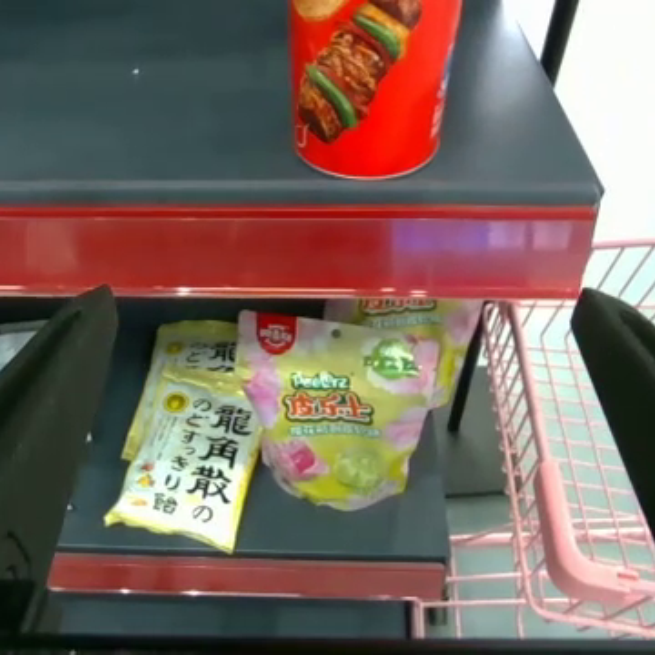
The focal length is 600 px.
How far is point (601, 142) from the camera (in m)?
2.06
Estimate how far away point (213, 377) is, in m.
0.68
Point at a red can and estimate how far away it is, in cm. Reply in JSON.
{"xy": [368, 44], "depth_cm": 21.0}
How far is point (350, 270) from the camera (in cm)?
25.5
